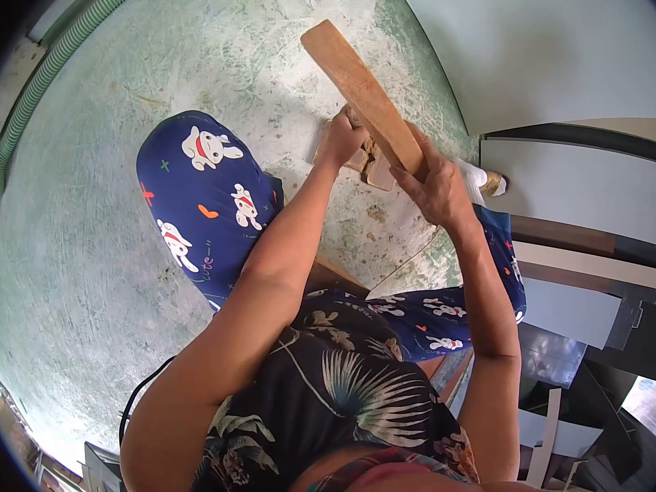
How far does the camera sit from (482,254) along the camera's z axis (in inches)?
10.88

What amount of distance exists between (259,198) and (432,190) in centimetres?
21.1

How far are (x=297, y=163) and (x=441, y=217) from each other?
1.322 ft

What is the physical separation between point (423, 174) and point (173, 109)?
58.5 centimetres

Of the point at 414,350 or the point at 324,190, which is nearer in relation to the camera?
the point at 324,190

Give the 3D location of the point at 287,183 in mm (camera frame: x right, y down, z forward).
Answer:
(-98, -150, 594)

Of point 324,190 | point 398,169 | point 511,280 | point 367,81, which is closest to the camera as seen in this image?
point 367,81

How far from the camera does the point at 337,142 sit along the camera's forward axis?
37.9 cm

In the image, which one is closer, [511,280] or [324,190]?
[324,190]

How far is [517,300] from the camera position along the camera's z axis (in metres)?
0.41

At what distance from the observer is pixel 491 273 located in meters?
0.28

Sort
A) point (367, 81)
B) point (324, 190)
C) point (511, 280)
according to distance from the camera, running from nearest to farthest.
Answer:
1. point (367, 81)
2. point (324, 190)
3. point (511, 280)

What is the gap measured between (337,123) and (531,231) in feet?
2.33

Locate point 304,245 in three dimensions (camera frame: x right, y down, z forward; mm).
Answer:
(-31, 0, 331)

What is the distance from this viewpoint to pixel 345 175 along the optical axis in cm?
61.4

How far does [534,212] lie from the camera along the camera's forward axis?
60.3cm

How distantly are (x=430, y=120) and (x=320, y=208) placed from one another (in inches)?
20.08

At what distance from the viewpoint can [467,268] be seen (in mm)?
291

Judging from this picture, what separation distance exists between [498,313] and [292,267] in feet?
0.90

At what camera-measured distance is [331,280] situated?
0.54m

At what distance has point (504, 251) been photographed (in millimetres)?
469

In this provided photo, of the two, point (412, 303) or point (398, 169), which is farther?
point (412, 303)

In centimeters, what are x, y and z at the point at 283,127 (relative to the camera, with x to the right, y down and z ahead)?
(-11.0, -28.5, 55.8)
